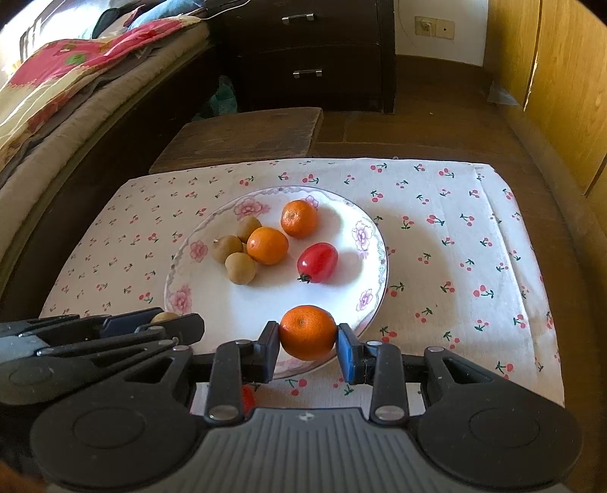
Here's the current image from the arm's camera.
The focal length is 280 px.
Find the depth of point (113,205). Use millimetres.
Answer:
roughly 374 mm
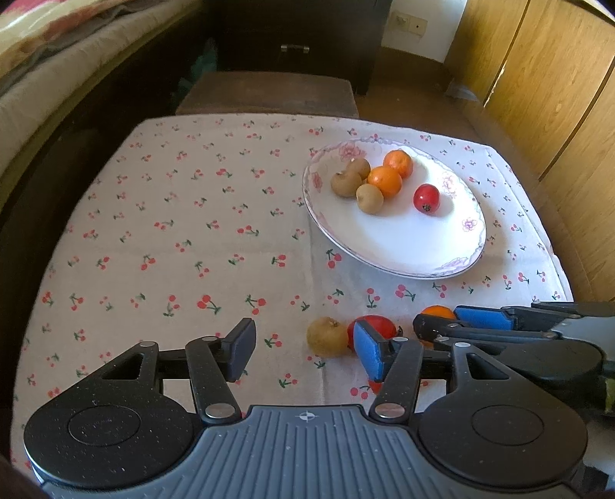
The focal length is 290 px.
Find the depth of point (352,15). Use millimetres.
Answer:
roughly 646 mm
